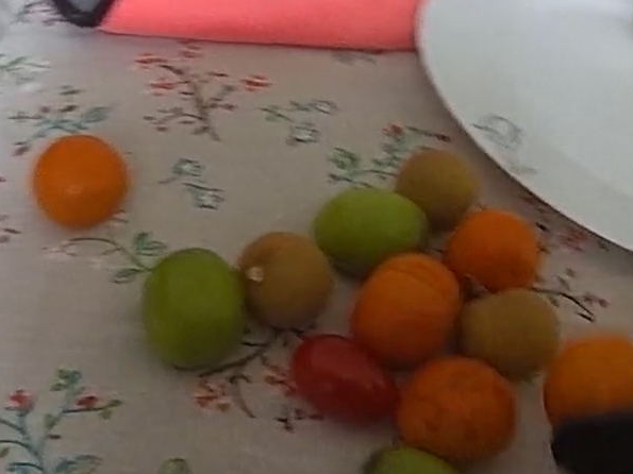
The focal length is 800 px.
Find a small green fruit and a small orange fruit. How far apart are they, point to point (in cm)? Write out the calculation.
Small green fruit: pixel (192, 297), depth ≈ 21.7 cm
Small orange fruit: pixel (599, 373), depth ≈ 18.6 cm
Gap across the image ≈ 10.6 cm
Depth gap = 21.7 - 18.6 = 3.1 cm
Distance = √(gap across the image² + depth gap²) = √(10.6² + 3.1²) = 11.0 cm
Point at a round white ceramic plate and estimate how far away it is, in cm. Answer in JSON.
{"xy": [534, 52], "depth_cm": 31.7}
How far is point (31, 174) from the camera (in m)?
0.277
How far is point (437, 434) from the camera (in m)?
0.199
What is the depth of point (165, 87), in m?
0.304
